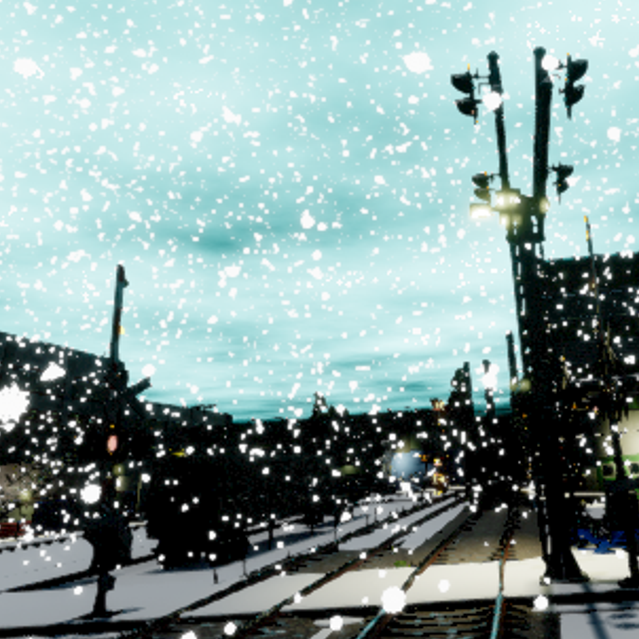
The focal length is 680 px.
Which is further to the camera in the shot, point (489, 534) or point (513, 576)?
point (489, 534)

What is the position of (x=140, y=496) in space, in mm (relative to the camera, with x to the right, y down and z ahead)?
(-13866, 13989, 65448)

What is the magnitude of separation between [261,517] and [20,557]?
14495mm

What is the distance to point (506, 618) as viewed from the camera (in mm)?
12721

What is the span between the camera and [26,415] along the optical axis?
2562 inches

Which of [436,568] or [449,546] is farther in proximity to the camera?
[449,546]

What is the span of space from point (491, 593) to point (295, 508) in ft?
76.0

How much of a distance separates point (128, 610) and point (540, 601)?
11.8m

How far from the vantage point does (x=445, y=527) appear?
106ft

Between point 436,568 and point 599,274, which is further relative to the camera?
point 599,274

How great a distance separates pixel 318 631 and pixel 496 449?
30677mm

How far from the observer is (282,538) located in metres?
40.2

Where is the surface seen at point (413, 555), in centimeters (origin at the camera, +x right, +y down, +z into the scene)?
(333, 731, 2326)

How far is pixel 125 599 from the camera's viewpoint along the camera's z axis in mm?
19231

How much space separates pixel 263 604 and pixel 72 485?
45.3 metres

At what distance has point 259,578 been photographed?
20.0m

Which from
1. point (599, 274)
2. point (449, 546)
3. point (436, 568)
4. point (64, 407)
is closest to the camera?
point (436, 568)

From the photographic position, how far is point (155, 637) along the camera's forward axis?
14522 mm

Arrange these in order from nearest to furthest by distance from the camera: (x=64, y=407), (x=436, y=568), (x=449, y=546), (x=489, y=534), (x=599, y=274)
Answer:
1. (x=436, y=568)
2. (x=449, y=546)
3. (x=489, y=534)
4. (x=599, y=274)
5. (x=64, y=407)

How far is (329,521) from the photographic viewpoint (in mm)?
51278

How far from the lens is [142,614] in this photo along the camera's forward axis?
1674 cm

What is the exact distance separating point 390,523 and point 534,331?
74.4 feet

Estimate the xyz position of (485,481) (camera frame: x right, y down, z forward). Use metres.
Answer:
(10.57, 9.61, 42.64)
